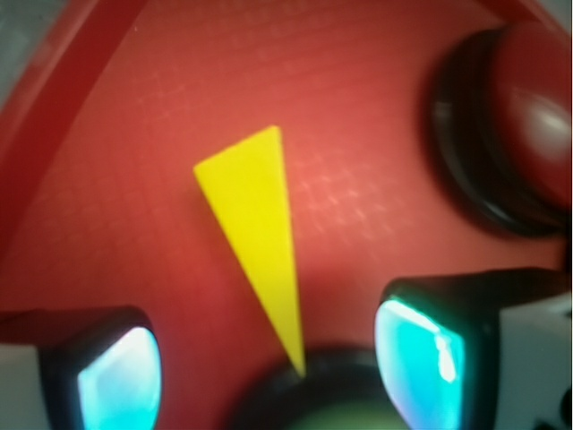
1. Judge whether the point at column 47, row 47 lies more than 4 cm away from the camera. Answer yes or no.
Yes.
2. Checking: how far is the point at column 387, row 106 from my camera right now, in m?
The point at column 387, row 106 sits about 0.113 m away.
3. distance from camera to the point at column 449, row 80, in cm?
Estimated at 10.2 cm.
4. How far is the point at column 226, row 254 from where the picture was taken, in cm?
10.5 cm, roughly.
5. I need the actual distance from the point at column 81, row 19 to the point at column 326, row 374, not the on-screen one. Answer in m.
~0.145 m
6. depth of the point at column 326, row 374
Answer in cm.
The point at column 326, row 374 sits about 9.2 cm away.
